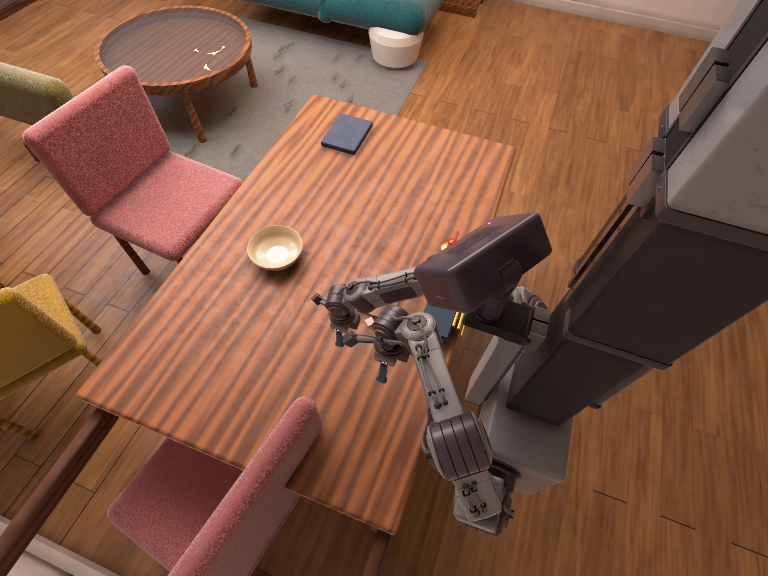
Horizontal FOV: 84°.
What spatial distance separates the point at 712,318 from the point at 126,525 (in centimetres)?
157.9

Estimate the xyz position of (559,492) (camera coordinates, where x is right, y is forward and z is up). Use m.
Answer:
(0.752, 1.833, -0.877)

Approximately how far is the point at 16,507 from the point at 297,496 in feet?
4.22

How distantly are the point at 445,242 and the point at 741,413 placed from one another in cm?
173.7

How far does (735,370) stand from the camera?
7.104 ft

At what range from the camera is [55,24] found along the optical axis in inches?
146.33

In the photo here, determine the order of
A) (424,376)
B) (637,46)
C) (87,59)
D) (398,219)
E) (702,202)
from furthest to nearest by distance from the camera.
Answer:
(637,46) → (87,59) → (398,219) → (424,376) → (702,202)

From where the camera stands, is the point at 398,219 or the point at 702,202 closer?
the point at 702,202

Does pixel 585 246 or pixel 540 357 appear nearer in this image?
pixel 540 357

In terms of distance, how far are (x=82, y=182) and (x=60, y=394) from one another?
0.99 metres

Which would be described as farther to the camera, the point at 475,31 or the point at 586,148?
the point at 475,31

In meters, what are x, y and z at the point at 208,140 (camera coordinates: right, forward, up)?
(-1.212, 2.952, 1.019)

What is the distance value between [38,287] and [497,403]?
1916 millimetres

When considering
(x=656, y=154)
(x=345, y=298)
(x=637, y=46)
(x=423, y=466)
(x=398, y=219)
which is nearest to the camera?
(x=656, y=154)

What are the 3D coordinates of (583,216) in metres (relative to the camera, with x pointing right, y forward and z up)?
(1.260, 2.701, 0.452)

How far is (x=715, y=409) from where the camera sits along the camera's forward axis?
2.05 meters

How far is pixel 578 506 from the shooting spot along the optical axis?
180.6cm

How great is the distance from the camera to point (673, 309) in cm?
45.2

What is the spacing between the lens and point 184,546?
127.8cm

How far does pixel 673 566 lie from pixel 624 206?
193.9 centimetres

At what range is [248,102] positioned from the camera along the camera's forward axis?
319.4 cm

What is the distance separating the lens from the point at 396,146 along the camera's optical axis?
6.138 ft

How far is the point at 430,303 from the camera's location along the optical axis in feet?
2.09
